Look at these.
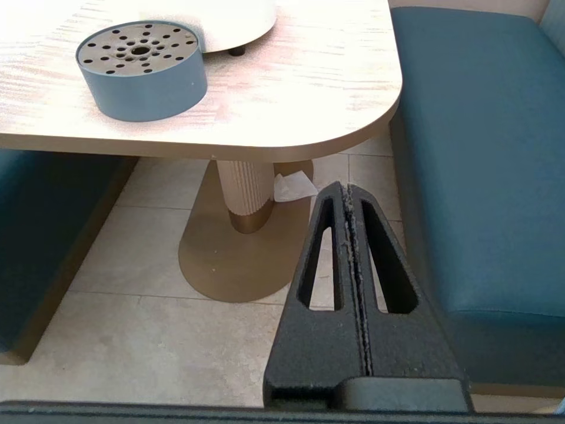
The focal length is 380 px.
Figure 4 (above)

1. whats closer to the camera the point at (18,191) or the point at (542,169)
point at (542,169)
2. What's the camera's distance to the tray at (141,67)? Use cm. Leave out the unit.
36.7
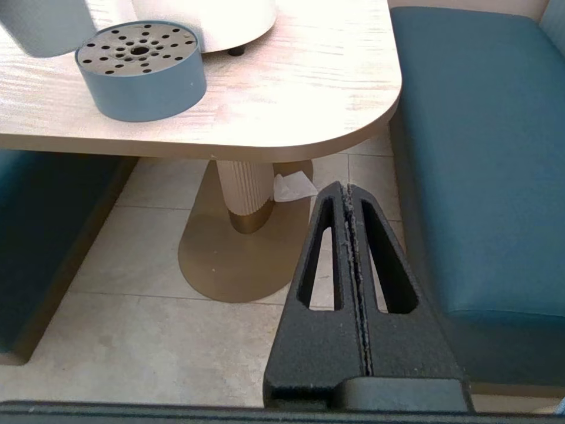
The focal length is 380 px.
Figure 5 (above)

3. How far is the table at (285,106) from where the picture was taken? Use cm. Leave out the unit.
39.7
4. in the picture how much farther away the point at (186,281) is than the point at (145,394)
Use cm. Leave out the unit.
18.9
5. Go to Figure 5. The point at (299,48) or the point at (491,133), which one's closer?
point at (299,48)
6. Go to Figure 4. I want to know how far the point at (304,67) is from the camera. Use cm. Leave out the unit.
45.0
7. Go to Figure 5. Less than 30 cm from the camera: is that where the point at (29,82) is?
no
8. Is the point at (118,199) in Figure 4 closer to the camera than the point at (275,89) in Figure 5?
no
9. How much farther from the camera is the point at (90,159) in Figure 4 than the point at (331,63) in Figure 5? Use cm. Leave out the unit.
67.8
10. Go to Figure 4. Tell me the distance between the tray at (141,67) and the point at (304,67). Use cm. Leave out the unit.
18.4
